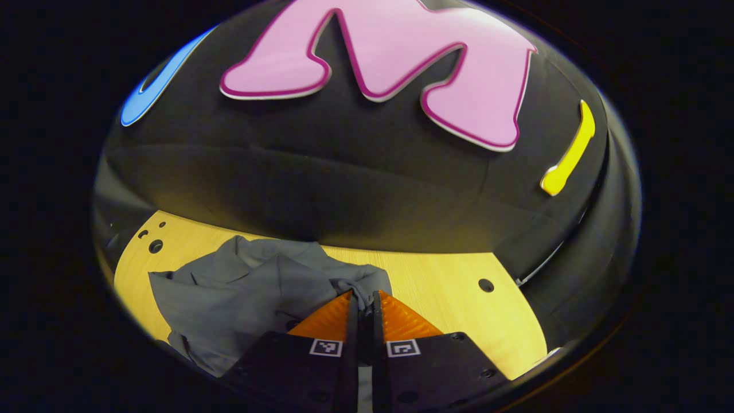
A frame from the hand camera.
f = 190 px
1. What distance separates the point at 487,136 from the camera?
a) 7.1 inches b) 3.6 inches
a) 7.1 inches
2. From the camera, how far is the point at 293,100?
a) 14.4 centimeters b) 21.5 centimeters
a) 14.4 centimeters
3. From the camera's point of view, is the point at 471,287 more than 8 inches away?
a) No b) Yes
b) Yes
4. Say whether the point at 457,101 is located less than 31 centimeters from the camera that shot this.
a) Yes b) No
a) Yes
